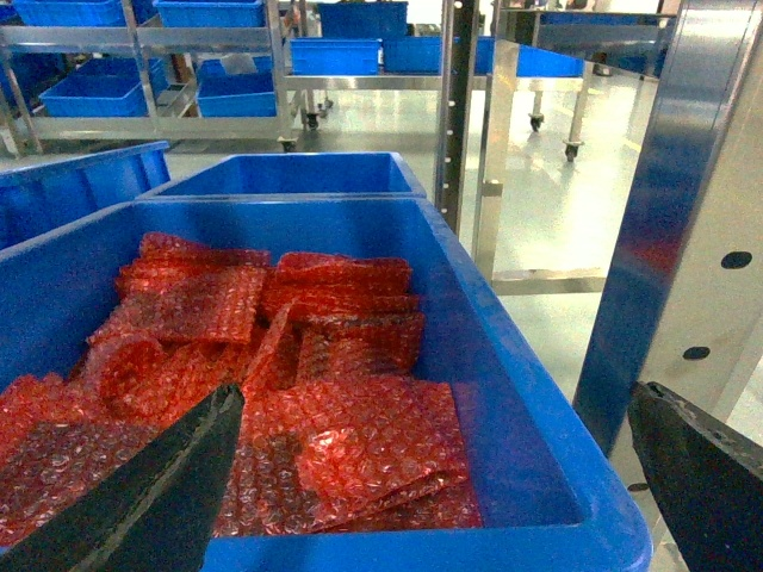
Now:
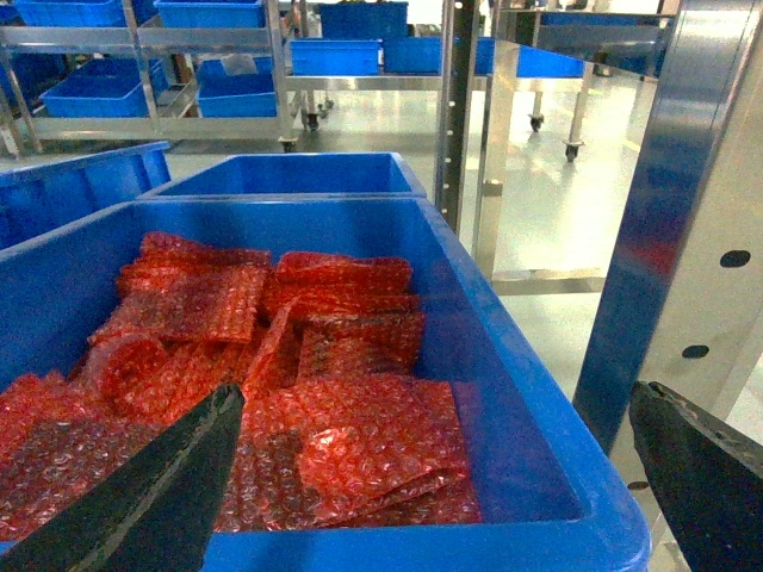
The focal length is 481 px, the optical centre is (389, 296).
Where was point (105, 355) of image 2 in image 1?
[104, 356]
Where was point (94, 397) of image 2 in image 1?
[93, 398]
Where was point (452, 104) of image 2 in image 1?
[452, 103]
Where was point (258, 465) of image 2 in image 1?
[257, 467]
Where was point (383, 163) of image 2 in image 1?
[382, 163]
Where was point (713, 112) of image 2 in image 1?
[714, 113]
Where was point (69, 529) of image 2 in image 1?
on the gripper
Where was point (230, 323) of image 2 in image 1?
[229, 324]
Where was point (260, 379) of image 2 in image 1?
[259, 380]
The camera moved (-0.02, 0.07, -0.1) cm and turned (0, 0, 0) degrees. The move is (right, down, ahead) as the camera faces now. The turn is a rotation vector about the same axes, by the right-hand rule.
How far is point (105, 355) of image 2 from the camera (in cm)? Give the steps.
In image 1: (104, 356)
Lens distortion: small
With the camera's turn undone = (104, 356) rotated by (0, 0, 0) degrees = (104, 356)
Parallax in x = 104 - 105 = -1 px, too small to triangulate
Depth by eye ≈ 34.1 cm
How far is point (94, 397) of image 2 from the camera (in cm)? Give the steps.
In image 1: (93, 398)
Lens distortion: small
With the camera's turn undone = (93, 398) rotated by (0, 0, 0) degrees = (93, 398)
Parallax in x = 93 - 94 = -1 px, too small to triangulate
Depth by eye ≈ 32.4 cm
